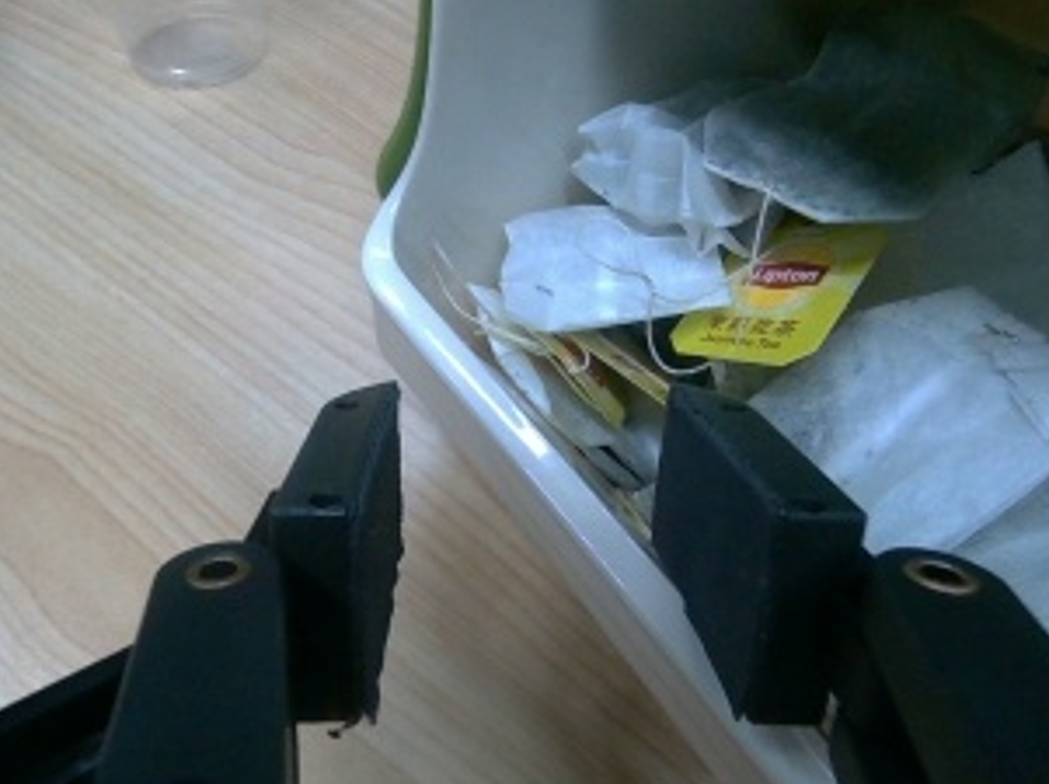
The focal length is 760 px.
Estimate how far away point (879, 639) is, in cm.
6.4
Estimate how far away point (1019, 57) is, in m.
0.123
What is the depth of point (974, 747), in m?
0.050
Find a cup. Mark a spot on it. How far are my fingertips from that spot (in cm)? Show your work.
Where the fingertips would meet: pixel (515, 458), depth ≈ 11.2 cm
Cup: pixel (193, 36), depth ≈ 24.5 cm
Ahead = object depth − fingertip depth = 24.5 − 11.2 = 13.3 cm
Right of the fingertips ≈ -9.4 cm
Down from the fingertips ≈ -12.9 cm
Distance = √(ahead² + right² + down²) = √(13.3² + (-9.4)² + (-12.9)²) = 20.8 cm
